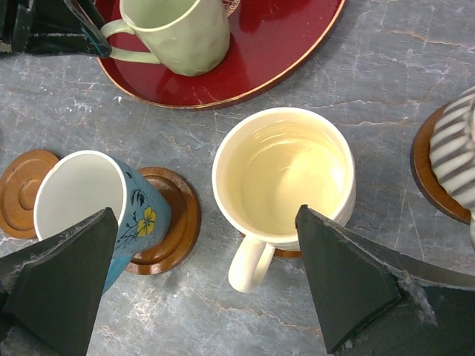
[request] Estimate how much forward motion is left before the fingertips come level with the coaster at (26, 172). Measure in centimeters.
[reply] 17.4 centimeters ahead.
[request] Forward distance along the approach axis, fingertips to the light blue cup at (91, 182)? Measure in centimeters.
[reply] 8.5 centimeters along the approach axis.
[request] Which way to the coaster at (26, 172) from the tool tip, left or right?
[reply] Left.
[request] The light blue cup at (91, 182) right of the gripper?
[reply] No
